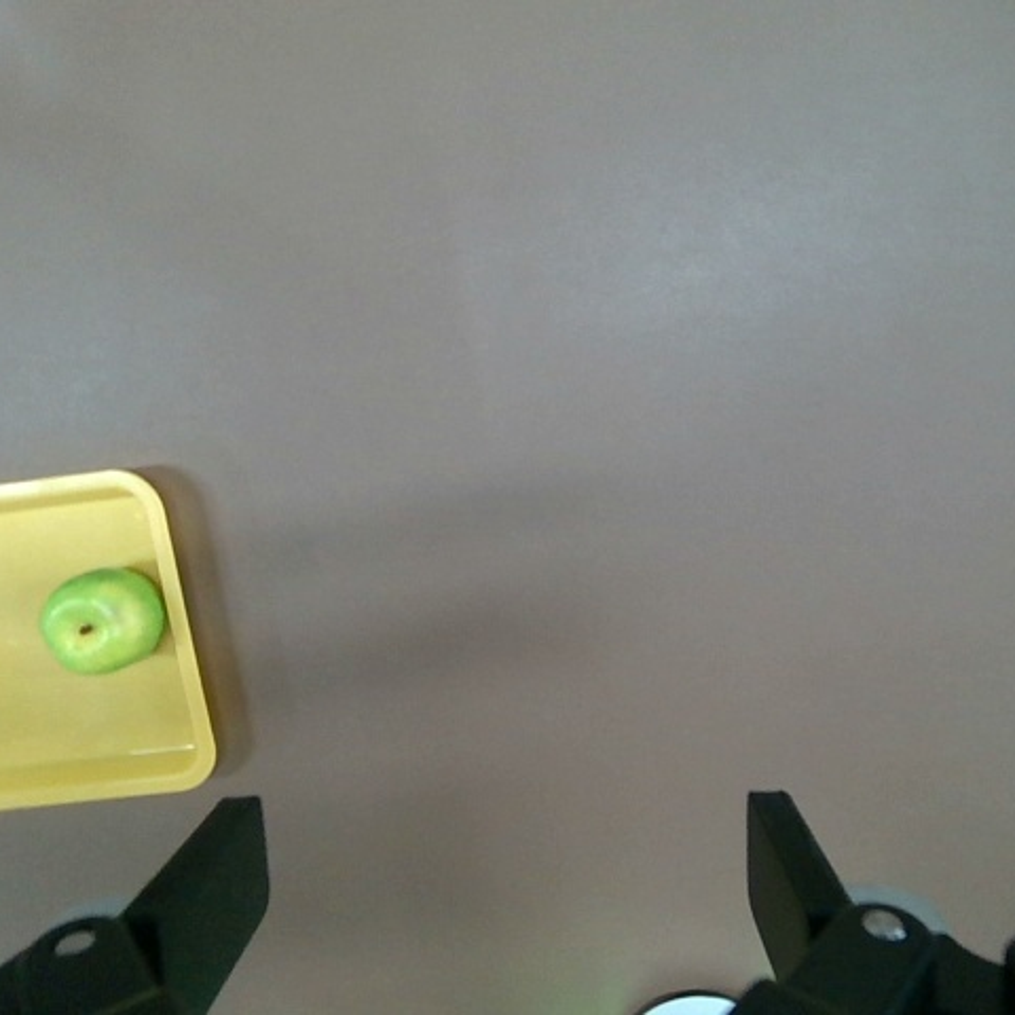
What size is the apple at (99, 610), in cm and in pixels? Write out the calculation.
True span ~ 7.5 cm
Edge pixels: (84, 573), (122, 667)
Apparent span = sqrt((122 - 84)**2 + (667 - 573)**2) = 101 px
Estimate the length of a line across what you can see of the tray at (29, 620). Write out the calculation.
True span ~ 26.5 cm
Edge pixels: (15, 483), (49, 803)
Apparent span = sqrt((49 - 15)**2 + (803 - 483)**2) = 322 px
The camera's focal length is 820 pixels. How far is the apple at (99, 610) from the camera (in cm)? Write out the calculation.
Depth = focal length * true span / apparent span = 820 * 7.5 / 101 = 60.9 cm
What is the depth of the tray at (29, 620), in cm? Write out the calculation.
Depth = focal length * true span / apparent span = 820 * 26.5 / 322 = 67.5 cm
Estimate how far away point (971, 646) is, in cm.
63.8
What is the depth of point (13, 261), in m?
0.616
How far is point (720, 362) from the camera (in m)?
0.607
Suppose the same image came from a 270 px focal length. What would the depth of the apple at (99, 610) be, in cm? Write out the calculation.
Depth = focal length * true span / apparent span = 270 * 7.5 / 101 = 20.0 cm
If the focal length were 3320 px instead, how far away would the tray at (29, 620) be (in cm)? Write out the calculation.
Depth = focal length * true span / apparent span = 3320 * 26.5 / 322 = 273.2 cm
